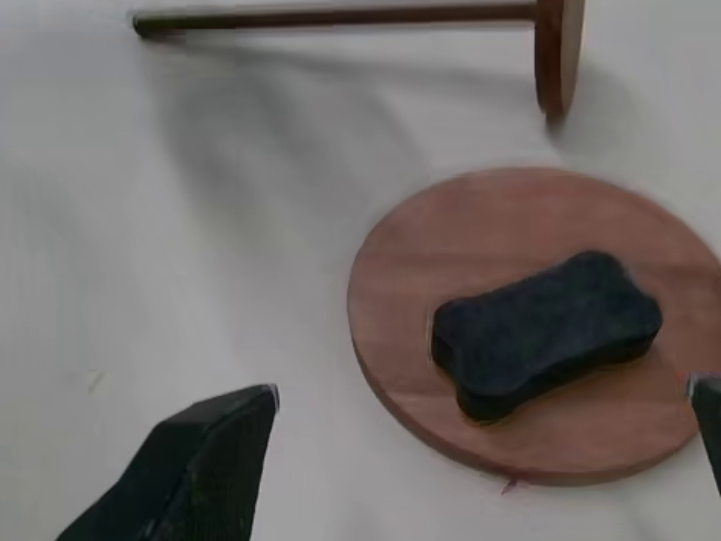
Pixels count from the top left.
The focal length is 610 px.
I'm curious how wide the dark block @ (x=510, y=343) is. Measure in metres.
About 0.035 metres
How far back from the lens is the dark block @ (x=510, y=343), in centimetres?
About 18.0 centimetres
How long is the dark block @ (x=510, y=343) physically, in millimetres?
About 68 millimetres
